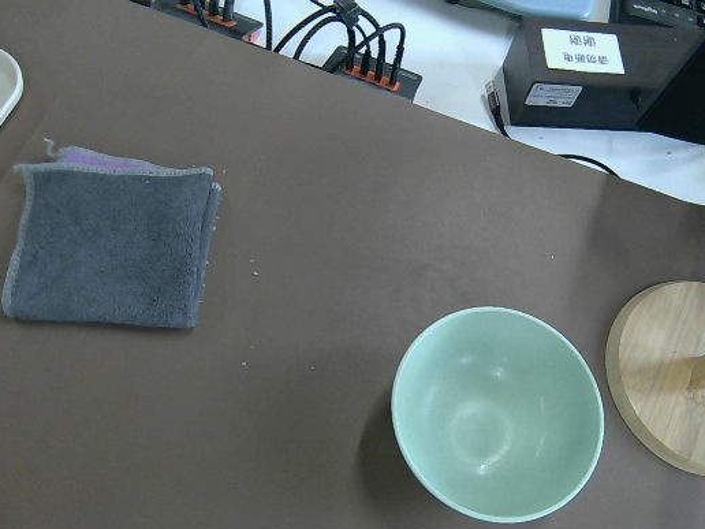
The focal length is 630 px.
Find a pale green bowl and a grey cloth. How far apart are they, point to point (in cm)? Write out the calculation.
Pale green bowl: pixel (499, 409), depth ≈ 43.4 cm
Grey cloth: pixel (112, 238), depth ≈ 43.9 cm
Offset across the image ≈ 29.3 cm
Depth offset = 43.9 - 43.4 = 0.5 cm
Total distance = √(offset across the image² + depth offset²) = √(29.3² + 0.5²) = 29.3 cm
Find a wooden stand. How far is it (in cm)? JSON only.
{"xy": [701, 376], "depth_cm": 45.7}
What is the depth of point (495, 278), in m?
0.483
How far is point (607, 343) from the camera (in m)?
0.477
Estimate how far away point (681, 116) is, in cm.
50.6
